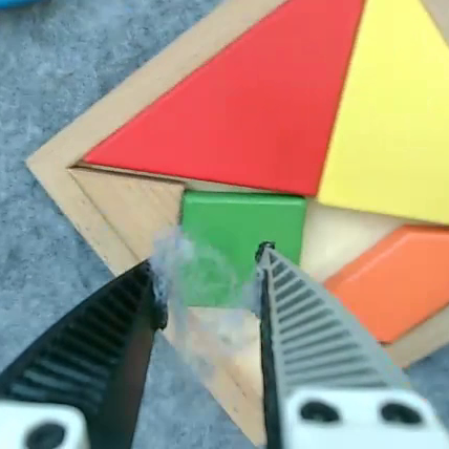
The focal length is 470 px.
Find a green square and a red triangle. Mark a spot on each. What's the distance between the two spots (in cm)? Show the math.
Green square: pixel (230, 222), depth ≈ 13.7 cm
Red triangle: pixel (247, 121), depth ≈ 13.0 cm
Offset in the image plane ≈ 2.9 cm
Depth offset = 13.7 − 13.0 = 0.7 cm
Total distance = √(offset in the image plane² + depth offset²) = √(2.9² + 0.7²) = 3.0 cm
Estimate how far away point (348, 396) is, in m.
0.077
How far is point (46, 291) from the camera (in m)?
0.156
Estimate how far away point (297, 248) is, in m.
0.136
